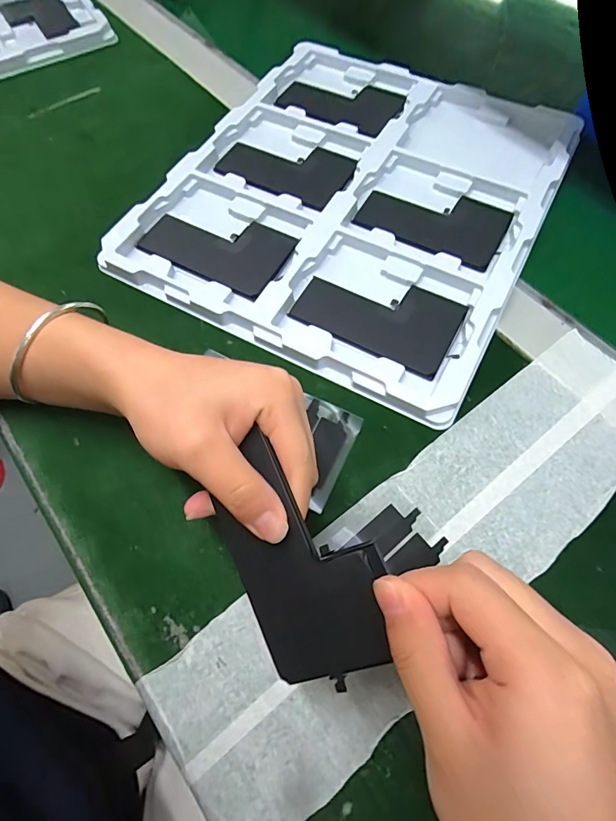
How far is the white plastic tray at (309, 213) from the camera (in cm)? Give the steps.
Endpoints: (102, 237), (462, 402)
Actual size ≈ 31.8 cm
Size in pixels = √((462 - 102)² + (402 - 237)²) = 396 px
Focal length ≈ 420 px
Distance from the camera = focal length · actual size / size in pixels = 420 · 31.8 / 396 = 33.7 cm
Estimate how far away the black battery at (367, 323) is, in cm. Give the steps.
Endpoints: (309, 283), (451, 346)
Actual size ≈ 10.8 cm
Size in pixels = √((451 - 309)² + (346 - 283)²) = 155 px
Distance from the camera = focal length · actual size / size in pixels = 420 · 10.8 / 155 = 29.3 cm
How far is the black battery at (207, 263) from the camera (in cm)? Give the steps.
Endpoints: (159, 219), (279, 272)
Actual size ≈ 9.9 cm
Size in pixels = √((279 - 159)² + (272 - 219)²) = 131 px
Distance from the camera = focal length · actual size / size in pixels = 420 · 9.9 / 131 = 31.7 cm
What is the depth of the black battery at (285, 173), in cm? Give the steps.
Endpoints: (231, 147), (344, 188)
Actual size ≈ 10.1 cm
Size in pixels = √((344 - 231)² + (188 - 147)²) = 120 px
Distance from the camera = focal length · actual size / size in pixels = 420 · 10.1 / 120 = 35.4 cm
